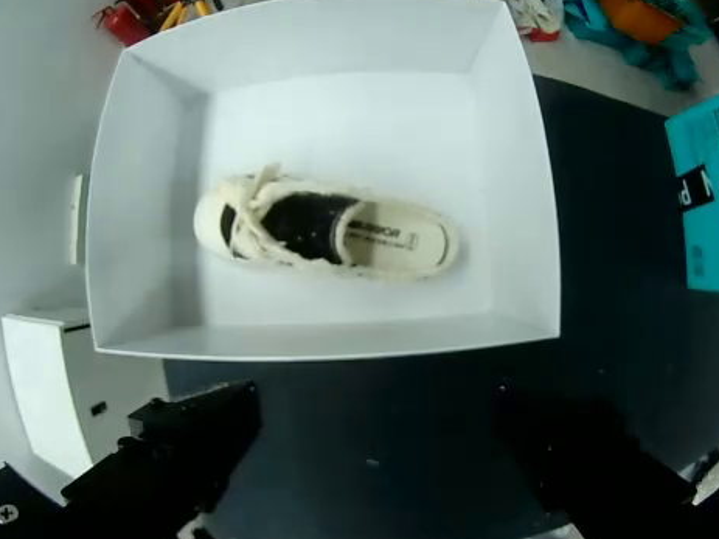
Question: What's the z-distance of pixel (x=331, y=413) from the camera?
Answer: Approximately 34.5 centimetres

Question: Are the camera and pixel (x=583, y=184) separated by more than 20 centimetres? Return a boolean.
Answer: True

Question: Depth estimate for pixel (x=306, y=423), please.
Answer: Approximately 34.6 centimetres

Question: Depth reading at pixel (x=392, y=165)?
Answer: Approximately 34.1 centimetres

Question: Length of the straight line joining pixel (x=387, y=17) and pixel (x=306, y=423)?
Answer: Approximately 43.4 centimetres

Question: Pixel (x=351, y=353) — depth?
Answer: Approximately 21.5 centimetres

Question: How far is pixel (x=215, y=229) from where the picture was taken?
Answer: Approximately 29.7 centimetres

